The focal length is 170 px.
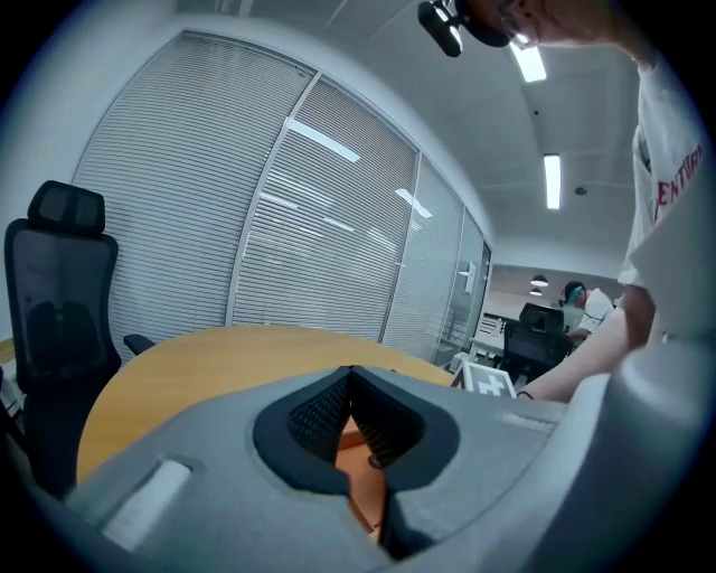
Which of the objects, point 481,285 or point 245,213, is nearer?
point 245,213

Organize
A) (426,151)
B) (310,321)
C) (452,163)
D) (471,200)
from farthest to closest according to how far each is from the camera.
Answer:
(471,200), (452,163), (426,151), (310,321)

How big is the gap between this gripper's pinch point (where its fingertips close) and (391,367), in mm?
549

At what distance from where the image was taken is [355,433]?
220 mm

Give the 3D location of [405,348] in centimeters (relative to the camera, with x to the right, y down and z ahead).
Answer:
(49.2, 65.6, 160.8)

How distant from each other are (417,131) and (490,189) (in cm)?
221.7

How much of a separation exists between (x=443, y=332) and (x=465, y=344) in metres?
1.342

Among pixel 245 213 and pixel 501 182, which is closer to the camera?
pixel 245 213

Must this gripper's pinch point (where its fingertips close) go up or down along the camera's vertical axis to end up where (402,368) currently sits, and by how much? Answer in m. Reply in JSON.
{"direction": "down", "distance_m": 0.268}

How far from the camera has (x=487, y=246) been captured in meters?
2.957

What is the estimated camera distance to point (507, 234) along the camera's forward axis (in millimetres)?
2967

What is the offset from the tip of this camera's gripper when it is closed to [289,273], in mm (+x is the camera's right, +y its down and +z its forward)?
(-375, -109, 770)

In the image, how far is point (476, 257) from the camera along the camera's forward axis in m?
2.479

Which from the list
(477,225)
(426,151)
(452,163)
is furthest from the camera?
(477,225)

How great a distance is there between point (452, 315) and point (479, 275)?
1.323 metres

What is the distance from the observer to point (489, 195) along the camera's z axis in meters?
2.557

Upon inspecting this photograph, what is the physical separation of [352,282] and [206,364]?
91.2cm

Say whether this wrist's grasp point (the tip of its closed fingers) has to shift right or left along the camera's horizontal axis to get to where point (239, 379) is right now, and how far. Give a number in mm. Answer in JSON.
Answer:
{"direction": "left", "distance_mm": 277}

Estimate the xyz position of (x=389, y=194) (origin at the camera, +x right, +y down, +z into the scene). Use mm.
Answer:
(256, -695, 1205)

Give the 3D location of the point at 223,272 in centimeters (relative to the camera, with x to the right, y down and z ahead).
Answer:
(-64.5, -5.5, 69.3)

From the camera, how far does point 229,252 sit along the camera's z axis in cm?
69.6

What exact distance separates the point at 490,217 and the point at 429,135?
2419 mm

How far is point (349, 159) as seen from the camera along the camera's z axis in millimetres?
968

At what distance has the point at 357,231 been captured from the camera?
108.8 centimetres

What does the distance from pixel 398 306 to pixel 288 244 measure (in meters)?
1.017

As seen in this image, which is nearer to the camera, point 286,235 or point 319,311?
point 286,235

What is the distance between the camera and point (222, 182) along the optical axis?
61.4 centimetres
